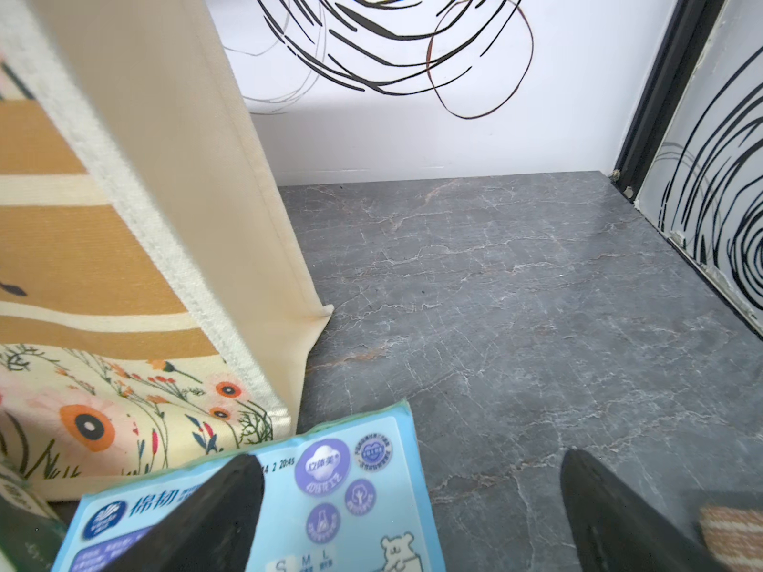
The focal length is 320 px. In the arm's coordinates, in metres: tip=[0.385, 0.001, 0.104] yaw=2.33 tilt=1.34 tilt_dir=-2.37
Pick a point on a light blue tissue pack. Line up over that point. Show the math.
Light blue tissue pack: pixel (345, 505)
Going straight down, the gripper lands at: (417, 509)
Error right in the picture ~ -0.026 m
Error up in the picture ~ 0.000 m
Picture right, in the arm's axes = (cos(yaw), sin(yaw)) = (cos(2.33), sin(2.33)) = (-0.688, 0.725)
Picture up, in the arm's axes = (-sin(yaw), cos(yaw)) = (-0.725, -0.688)
Move = error right * picture right + error up * picture up = -0.026 * (-0.688, 0.725) + 0.000 * (-0.725, -0.688) = (0.018, -0.019) m
Target = tip + move = (0.385, 0.001) + (0.018, -0.019) = (0.403, -0.018) m
Distance to move = sqrt(0.018**2 + (-0.019)**2) = 0.026 m
Already lined up (within 0.02 m)? 0.026 >= 0.02, so no
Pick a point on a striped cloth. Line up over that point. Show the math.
Striped cloth: pixel (755, 541)
Going straight down, the gripper lands at: (417, 509)
Error right in the picture ~ 0.146 m
Error up in the picture ~ 0.002 m
Picture right, in the arm's axes = (cos(yaw), sin(yaw)) = (cos(2.33), sin(2.33)) = (-0.688, 0.725)
Picture up, in the arm's axes = (-sin(yaw), cos(yaw)) = (-0.725, -0.688)
Move = error right * picture right + error up * picture up = 0.146 * (-0.688, 0.725) + 0.002 * (-0.725, -0.688) = (-0.102, 0.104) m
Target = tip + move = (0.385, 0.001) + (-0.102, 0.104) = (0.283, 0.105) m
Distance to move = sqrt((-0.102)**2 + 0.104**2) = 0.146 m
Already lined up (within 0.02 m)? 0.146 >= 0.02, so no
